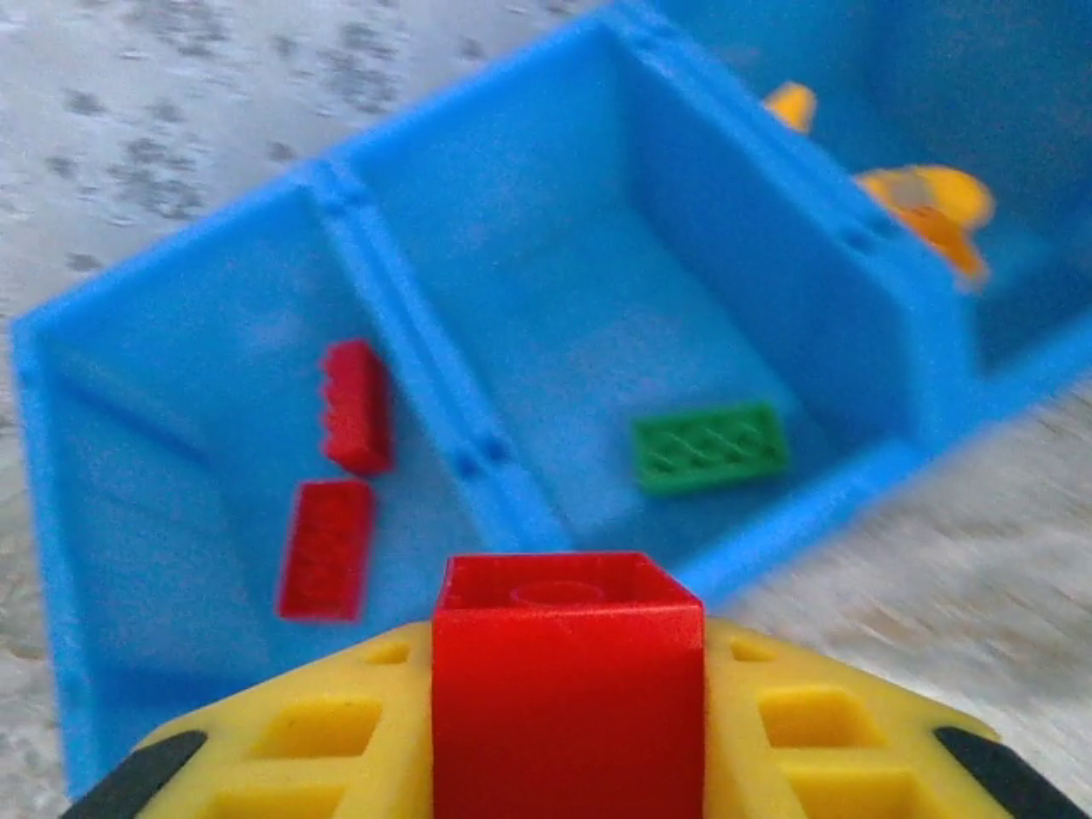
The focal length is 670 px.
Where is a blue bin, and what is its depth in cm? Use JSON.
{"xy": [589, 243], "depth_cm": 38.2}
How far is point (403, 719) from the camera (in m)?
0.069
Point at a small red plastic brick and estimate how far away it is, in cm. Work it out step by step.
Pixel: (335, 511)
Edges: (316, 619), (338, 481)
Apparent size = √((338 - 316)² + (619 - 481)²) = 140 px
Actual size ≈ 6.4 cm
Distance from the camera = focal length · actual size / apparent size = 670 · 6.4 / 140 = 30.6 cm
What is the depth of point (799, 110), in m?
0.359
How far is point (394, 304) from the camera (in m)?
0.250
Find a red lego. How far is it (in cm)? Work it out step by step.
Pixel: (570, 656)
Edges: (432, 685), (703, 685)
Apparent size = 703 - 432 = 271 px
Actual size ≈ 3.0 cm
Distance from the camera = focal length · actual size / apparent size = 670 · 3.0 / 271 = 7.4 cm
